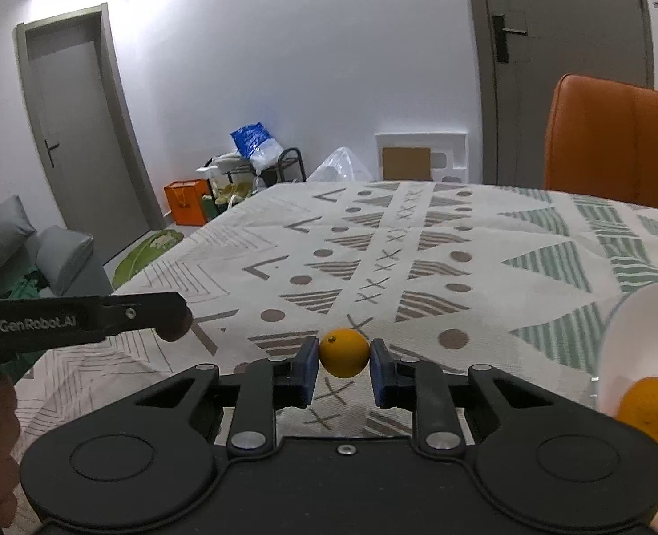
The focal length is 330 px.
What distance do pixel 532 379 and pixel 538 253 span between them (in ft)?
0.446

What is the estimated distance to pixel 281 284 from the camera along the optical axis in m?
0.281

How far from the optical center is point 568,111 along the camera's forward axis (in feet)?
1.414

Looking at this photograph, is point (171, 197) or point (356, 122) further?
point (171, 197)

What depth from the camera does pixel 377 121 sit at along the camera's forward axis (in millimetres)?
1584

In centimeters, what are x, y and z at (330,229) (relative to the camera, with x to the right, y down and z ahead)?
(0.1, -4.1, 35.6)

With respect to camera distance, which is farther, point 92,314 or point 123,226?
point 123,226

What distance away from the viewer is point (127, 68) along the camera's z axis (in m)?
1.937

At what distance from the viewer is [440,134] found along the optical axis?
1.452m

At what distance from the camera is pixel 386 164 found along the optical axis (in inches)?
63.85

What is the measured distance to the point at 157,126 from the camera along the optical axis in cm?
227.5

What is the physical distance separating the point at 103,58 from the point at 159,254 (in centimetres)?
170.0

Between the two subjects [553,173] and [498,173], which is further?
[498,173]

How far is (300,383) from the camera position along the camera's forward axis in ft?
0.304

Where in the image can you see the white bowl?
[640, 341]

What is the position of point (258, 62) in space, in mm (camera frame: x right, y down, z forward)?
(-431, -1198, 1655)

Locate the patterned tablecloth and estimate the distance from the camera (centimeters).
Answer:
[426, 256], 27.7 centimeters

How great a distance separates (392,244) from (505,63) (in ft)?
4.632

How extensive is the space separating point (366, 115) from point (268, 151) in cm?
59.3
